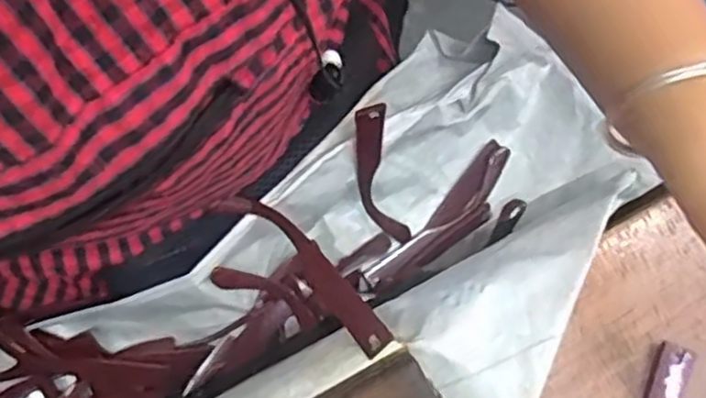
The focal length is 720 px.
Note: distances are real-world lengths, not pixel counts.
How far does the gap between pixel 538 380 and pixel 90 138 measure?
267 mm

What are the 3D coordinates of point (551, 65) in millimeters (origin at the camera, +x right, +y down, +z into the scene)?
(164, -110, 591)

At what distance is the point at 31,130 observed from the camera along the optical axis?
234 mm

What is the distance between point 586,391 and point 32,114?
32.1 cm

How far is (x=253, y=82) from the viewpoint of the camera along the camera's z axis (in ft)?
0.98

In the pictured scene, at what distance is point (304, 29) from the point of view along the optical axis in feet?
0.98

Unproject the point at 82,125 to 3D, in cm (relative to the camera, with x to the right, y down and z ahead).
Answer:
(-9.5, -2.6, 25.1)

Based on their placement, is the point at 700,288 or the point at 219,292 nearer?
the point at 700,288

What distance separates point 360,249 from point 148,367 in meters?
0.19

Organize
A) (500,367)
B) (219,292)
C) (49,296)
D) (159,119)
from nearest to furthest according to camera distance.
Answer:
(159,119), (500,367), (219,292), (49,296)

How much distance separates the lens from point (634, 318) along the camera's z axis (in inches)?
16.15

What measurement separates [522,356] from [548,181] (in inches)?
8.73

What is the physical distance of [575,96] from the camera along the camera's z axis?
577mm

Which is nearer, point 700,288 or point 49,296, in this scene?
point 700,288

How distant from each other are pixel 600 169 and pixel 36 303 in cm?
44.1

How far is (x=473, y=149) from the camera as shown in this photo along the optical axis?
0.59m

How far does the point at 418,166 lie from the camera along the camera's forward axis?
56.3 cm

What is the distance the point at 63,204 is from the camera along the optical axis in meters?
0.27

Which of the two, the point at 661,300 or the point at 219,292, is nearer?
the point at 661,300

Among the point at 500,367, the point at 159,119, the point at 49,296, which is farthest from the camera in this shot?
the point at 49,296

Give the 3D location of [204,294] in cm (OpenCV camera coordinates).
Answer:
(-9.7, 6.2, 46.7)

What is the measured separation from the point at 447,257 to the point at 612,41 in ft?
0.88

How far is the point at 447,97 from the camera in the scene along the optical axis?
0.49 metres
